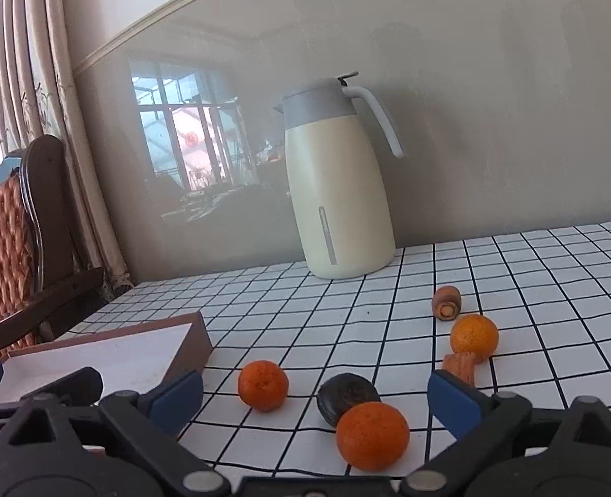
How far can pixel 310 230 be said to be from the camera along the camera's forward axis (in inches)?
20.32

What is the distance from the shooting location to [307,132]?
48.3cm

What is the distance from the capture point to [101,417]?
0.244 ft

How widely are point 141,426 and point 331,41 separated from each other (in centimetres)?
62.4

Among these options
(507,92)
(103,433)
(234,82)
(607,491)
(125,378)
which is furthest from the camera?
(234,82)

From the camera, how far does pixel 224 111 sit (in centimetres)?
65.5

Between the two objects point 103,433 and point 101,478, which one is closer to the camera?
point 101,478

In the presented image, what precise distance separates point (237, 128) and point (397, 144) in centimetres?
31.5

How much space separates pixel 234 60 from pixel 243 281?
0.40 metres

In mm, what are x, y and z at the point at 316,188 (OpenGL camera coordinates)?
(14, 78, -494)

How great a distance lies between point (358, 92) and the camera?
46.7 cm

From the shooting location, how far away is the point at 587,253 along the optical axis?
0.39 metres

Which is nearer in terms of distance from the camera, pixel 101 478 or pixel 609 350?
pixel 101 478

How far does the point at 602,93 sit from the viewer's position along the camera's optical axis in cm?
43.1

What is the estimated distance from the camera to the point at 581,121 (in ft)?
1.51

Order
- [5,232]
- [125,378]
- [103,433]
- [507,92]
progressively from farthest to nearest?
[5,232] > [507,92] > [125,378] > [103,433]

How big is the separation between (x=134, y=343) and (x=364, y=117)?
0.44 meters

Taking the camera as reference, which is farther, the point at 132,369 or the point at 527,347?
the point at 132,369

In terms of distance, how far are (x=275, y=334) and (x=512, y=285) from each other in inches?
10.55

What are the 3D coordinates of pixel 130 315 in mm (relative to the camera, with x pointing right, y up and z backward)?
(-299, -108, -591)

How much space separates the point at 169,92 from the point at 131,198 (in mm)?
251

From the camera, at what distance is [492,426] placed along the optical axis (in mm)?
69

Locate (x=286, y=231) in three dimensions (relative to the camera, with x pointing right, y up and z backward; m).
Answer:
(-0.035, 0.031, -0.681)
